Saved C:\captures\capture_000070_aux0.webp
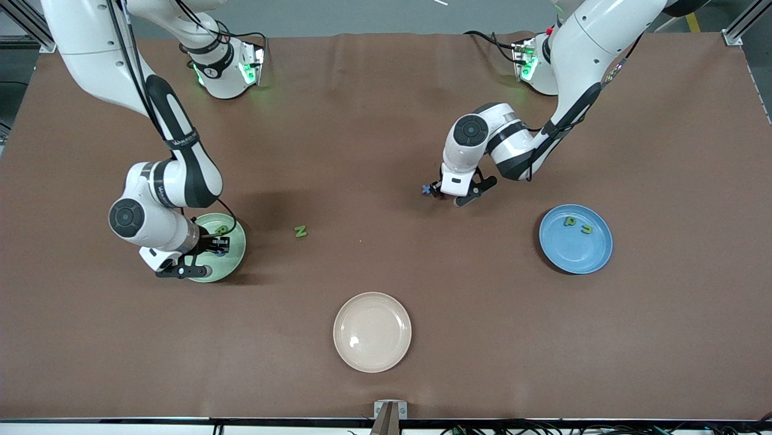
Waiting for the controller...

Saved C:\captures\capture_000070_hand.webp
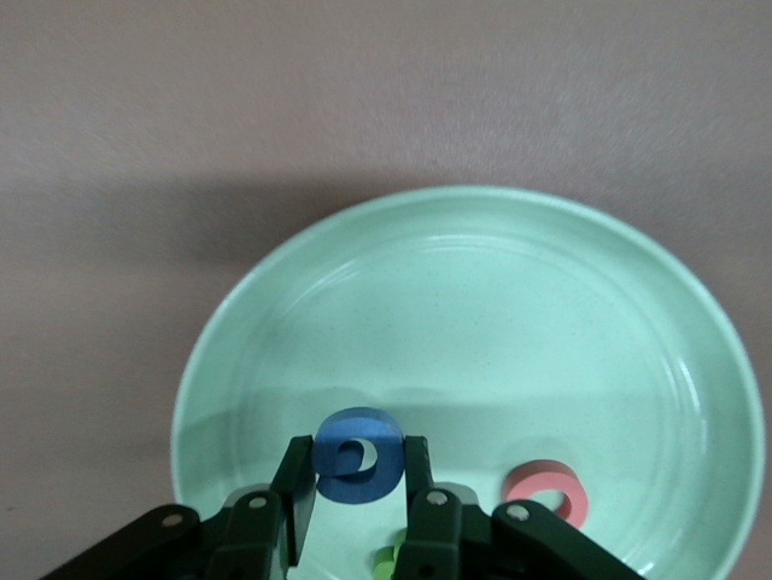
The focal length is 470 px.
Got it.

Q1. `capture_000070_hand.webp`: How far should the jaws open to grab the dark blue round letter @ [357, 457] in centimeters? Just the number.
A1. 2.9

